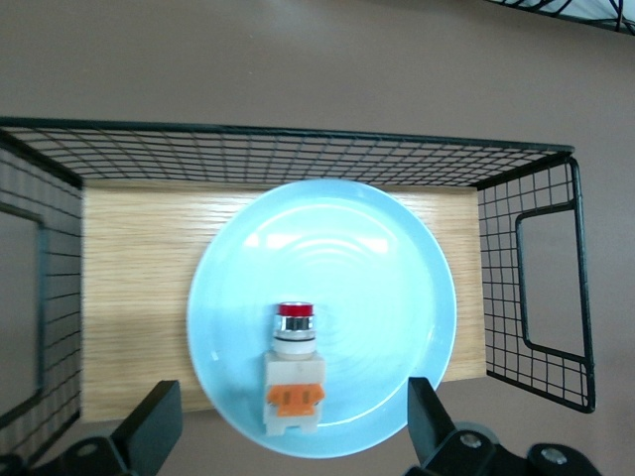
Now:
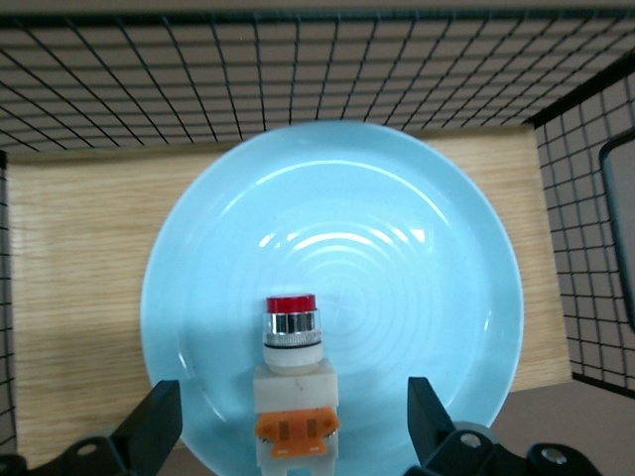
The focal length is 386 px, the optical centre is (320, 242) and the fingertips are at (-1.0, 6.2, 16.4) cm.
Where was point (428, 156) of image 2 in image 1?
[398, 207]
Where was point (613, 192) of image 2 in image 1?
[521, 248]
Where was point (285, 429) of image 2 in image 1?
[287, 397]
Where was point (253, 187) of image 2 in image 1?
[271, 221]
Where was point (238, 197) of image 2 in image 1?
[260, 228]
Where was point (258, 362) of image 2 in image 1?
[267, 349]
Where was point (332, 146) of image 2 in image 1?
[331, 195]
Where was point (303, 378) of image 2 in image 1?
[302, 362]
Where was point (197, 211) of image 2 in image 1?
[231, 236]
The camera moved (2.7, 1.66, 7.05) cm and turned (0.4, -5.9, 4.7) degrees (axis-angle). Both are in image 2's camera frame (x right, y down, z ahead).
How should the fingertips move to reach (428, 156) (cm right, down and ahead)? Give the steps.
In image 1: (398, 207)
Lens distortion: small
With the camera's turn undone = (398, 207) rotated by (-0.4, 5.9, -4.7) degrees = (437, 201)
Disparity in y = 201 - 156 = 45 px
Pixels from centre = 201 - 242 = -41 px
Depth = (focal length * move down - pixels from centre * move ahead) / disparity = (386 * 1.66 - (-41) * 7.05) / 45 = (640.76 - (-289.05)) / 45 = 929.81 / 45 = 20.7 cm
Right of the camera = (x - centre x) * depth / focal length = (428 - 320) * 20.7 / 386 = 5.8 cm
Down from the camera = (y - centre y) * depth / focal length = (156 - 242) * 20.7 / 386 = -4.6 cm
Offset = (right, down, depth) - fingertips = (5.8, -4.6, 20.7) - (-1.0, 6.2, 16.4) = (6.8, -10.8, 4.3) cm
Between the fingers? no
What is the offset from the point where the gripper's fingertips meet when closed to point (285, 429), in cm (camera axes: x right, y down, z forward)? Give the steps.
In image 1: (287, 397)
Lens distortion: small
With the camera's turn undone = (287, 397) rotated by (-0.4, 5.9, -4.7) degrees = (340, 400)
Disparity in x = 340 - 285 = 55 px
Pixels from centre = 340 - 320 = 20 px
Depth = (focal length * move right - pixels from centre * move ahead) / disparity = (386 * 2.7 - 20 * 7.05) / 55 = (1042.2 - 141) / 55 = 901.2 / 55 = 16.4 cm
Right of the camera = (x - centre x) * depth / focal length = (285 - 320) * 16.4 / 386 = -1.5 cm
Down from the camera = (y - centre y) * depth / focal length = (429 - 242) * 16.4 / 386 = 7.9 cm
Offset = (right, down, depth) - fingertips = (-1.5, 7.9, 16.4) - (-1.0, 6.2, 16.4) = (-0.5, 1.7, 0.0) cm
Between the fingers? maybe
